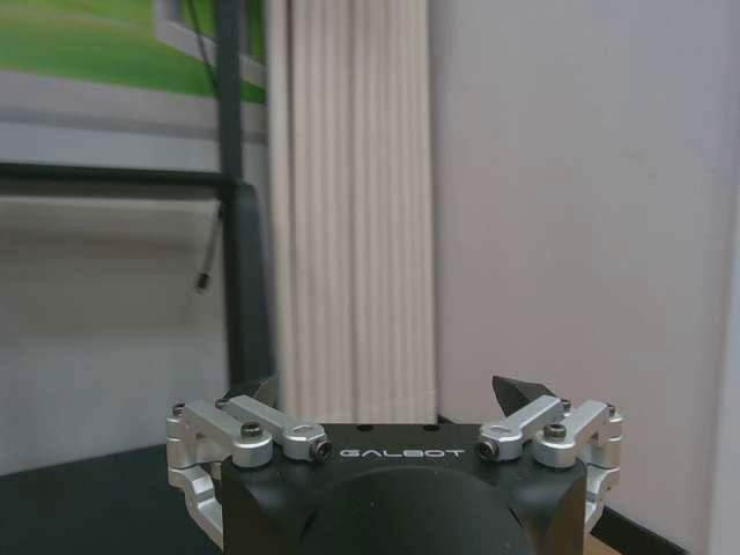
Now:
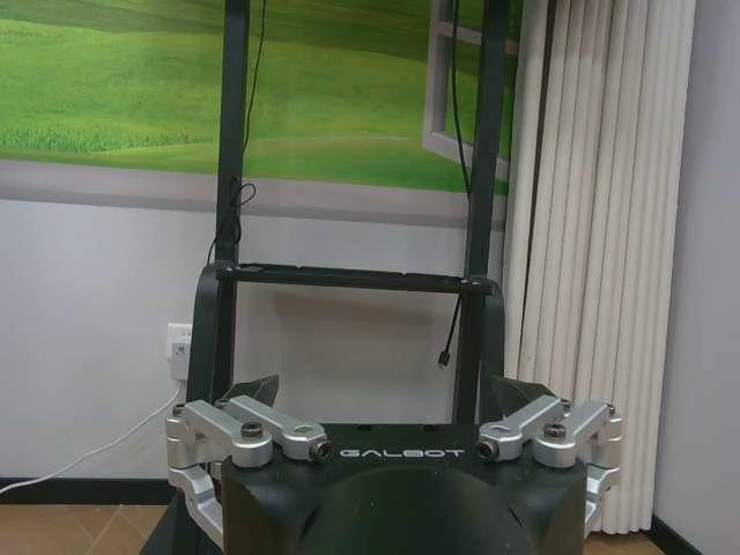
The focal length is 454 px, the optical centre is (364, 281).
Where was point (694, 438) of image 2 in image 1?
[460, 332]
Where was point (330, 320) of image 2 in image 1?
[50, 259]
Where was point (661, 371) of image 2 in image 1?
[429, 276]
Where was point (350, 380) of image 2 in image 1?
[92, 333]
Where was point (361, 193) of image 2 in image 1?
[75, 91]
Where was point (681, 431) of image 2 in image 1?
[450, 329]
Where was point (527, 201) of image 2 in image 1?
[281, 100]
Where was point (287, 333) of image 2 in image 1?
out of view
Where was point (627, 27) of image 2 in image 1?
out of view
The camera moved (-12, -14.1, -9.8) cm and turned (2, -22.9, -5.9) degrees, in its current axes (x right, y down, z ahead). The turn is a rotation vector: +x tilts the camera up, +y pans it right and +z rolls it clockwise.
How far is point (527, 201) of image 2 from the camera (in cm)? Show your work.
In image 1: (281, 100)
Lens distortion: small
Without the rotation = (281, 100) rotated by (-2, 22.9, 5.9) degrees = (483, 118)
Parallax in y = 118 - 201 = -83 px
Pixels from centre = 118 - 281 = -163 px
Depth = (focal length × move down - pixels from centre × move ahead) / parallax = (454 × (-14.1) - (-163) × (-9.8)) / (-83) = (-6401.4 - 1597.4) / (-83) = -7998.8 / (-83) = 96.4 cm
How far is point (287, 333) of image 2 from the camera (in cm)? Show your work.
In image 1: out of view, so can't triangulate
Depth by eye ≈ 105.6 cm
